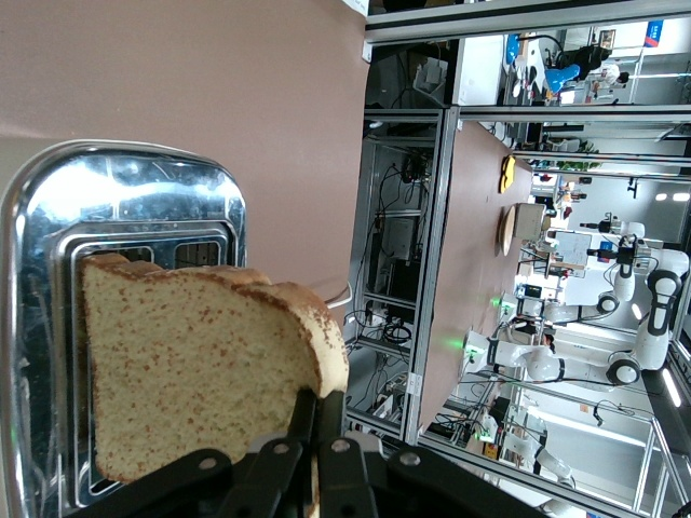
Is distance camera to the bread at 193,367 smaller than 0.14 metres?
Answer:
No.
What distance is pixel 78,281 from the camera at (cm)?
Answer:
20.1 centimetres.
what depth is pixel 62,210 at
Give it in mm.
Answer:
189 millimetres.
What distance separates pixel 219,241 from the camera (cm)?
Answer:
27.8 centimetres.
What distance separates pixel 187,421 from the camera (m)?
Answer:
0.185 metres.
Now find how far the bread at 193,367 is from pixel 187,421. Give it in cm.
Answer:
2.7 centimetres.
